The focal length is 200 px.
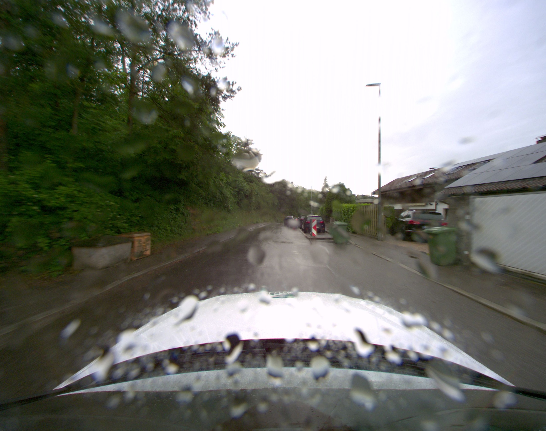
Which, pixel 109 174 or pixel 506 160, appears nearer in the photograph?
pixel 109 174

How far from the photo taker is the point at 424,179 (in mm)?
19074

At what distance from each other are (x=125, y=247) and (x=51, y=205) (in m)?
1.94

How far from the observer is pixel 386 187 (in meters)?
24.9

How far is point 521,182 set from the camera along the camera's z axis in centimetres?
968

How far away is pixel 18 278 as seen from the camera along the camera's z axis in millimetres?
4520

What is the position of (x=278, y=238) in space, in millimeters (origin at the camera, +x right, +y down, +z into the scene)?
(96, 1511, 13046)

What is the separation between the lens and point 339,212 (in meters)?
17.9

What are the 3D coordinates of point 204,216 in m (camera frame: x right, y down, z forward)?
(-5.33, 0.19, 15.06)

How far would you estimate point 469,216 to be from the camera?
5.68 metres

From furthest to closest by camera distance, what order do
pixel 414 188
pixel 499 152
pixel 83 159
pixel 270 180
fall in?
pixel 270 180
pixel 414 188
pixel 499 152
pixel 83 159

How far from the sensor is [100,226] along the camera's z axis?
6.39 meters

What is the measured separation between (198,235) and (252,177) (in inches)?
1210

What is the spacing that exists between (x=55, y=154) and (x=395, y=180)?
3026 centimetres

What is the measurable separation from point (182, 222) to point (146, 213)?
3474mm

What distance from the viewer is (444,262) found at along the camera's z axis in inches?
226

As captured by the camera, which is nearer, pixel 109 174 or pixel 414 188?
pixel 109 174

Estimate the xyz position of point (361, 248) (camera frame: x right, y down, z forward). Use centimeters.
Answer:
(377, 149, 905)

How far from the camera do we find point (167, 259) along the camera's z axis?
6.86 meters

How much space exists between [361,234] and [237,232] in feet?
31.1

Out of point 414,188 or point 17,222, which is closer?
point 17,222

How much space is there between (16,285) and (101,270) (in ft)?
4.49

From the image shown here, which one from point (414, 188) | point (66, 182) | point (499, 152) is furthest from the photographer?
point (414, 188)
